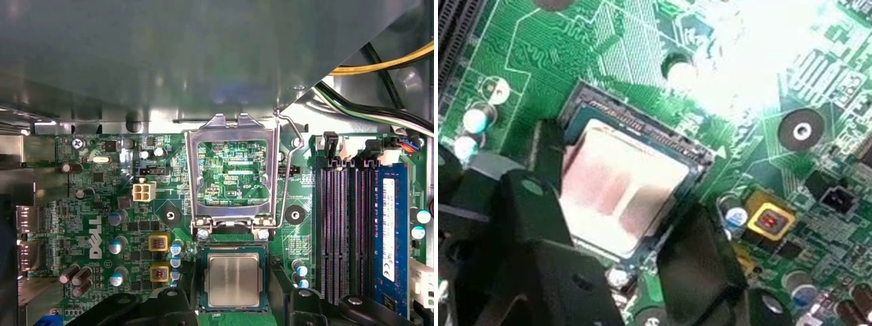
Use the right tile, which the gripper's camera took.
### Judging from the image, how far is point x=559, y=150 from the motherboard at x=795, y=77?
6.4 cm

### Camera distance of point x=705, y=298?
13.2 cm

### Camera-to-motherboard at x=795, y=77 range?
15.3 cm

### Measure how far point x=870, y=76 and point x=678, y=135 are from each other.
5.1 cm

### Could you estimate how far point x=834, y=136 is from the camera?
16.2 cm

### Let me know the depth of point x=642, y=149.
15.2 cm

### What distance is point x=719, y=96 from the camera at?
15.3 cm

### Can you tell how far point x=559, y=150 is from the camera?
13.6 cm

